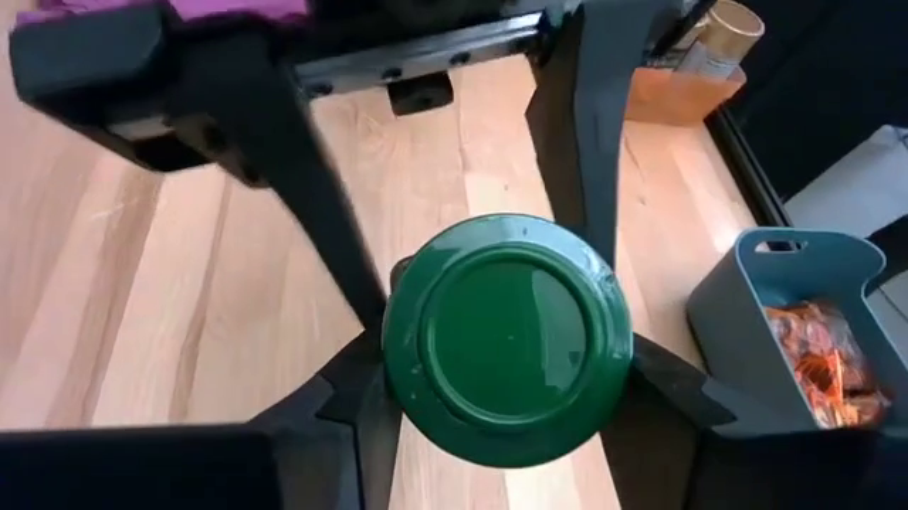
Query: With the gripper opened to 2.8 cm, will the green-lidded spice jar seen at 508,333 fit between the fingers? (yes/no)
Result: No
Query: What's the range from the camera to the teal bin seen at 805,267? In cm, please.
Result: Approx. 37.5 cm
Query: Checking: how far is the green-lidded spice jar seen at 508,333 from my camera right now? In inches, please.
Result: Approx. 3.1 in
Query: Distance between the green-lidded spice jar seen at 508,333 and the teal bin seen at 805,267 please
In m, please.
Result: Approx. 0.407 m
